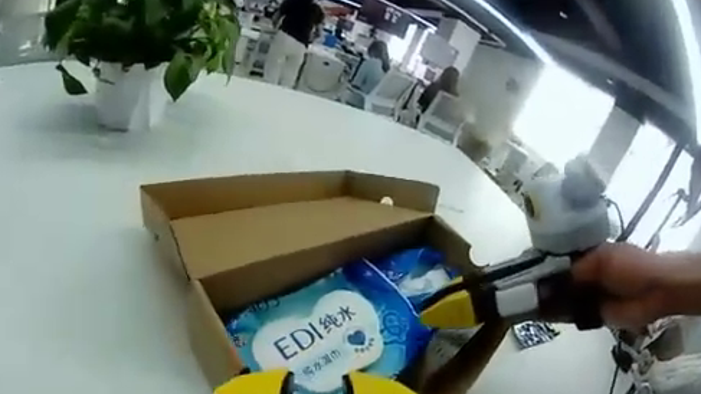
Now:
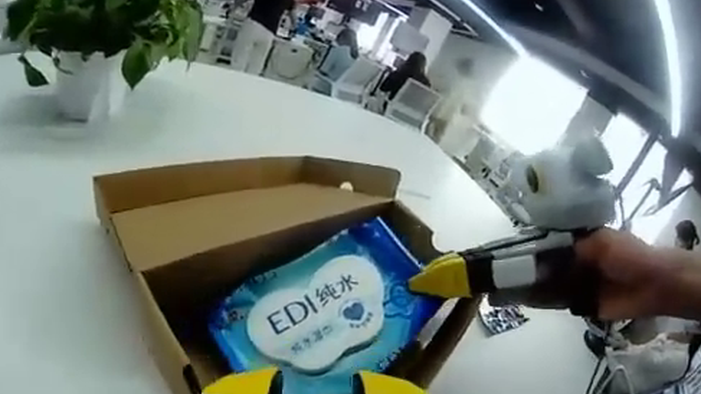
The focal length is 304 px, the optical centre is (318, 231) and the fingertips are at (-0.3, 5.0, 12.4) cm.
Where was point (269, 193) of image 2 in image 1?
[315, 206]
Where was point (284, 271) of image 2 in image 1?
[332, 282]
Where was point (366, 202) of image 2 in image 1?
[407, 216]
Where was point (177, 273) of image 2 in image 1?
[230, 282]
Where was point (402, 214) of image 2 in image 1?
[440, 229]
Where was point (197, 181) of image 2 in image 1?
[248, 193]
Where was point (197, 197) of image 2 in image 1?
[249, 208]
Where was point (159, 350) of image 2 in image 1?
[205, 354]
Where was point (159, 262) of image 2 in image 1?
[215, 270]
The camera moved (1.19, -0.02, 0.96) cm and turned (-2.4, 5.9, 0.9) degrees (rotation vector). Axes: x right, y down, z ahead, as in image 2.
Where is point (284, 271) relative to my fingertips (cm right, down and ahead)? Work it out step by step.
Match in image 1: (332, 282)
Lens distortion: too large to triangulate
Estimated depth ≈ 23.1 cm
Right of the camera = (x − centre x) × depth / focal length = (284 − 318) × 23.1 / 304 = -2.6 cm
Down from the camera = (y − centre y) × depth / focal length = (271 − 231) × 23.1 / 304 = 3.0 cm
From the fingertips = (right, down, depth) − fingertips = (-2.6, 3.0, 23.1) − (-0.3, 5.0, 12.4) = (-2.3, -2.0, 10.7) cm
Between the fingers? no
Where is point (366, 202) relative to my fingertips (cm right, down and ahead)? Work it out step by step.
Match in image 1: (407, 216)
Lens distortion: small
With the camera's turn undone = (407, 216) rotated by (2.4, -5.9, -0.9) degrees = (374, 203)
Shift in x = 374 − 366 = 8 px, too small to triangulate
Estimated depth ≈ 32.9 cm
Right of the camera = (x − centre x) × depth / focal length = (366 − 318) × 32.9 / 304 = 5.2 cm
Down from the camera = (y − centre y) × depth / focal length = (202 − 231) × 32.9 / 304 = -3.1 cm
From the fingertips = (right, down, depth) − fingertips = (5.2, -3.1, 32.9) − (-0.3, 5.0, 12.4) = (5.5, -8.1, 20.5) cm
Between the fingers? no
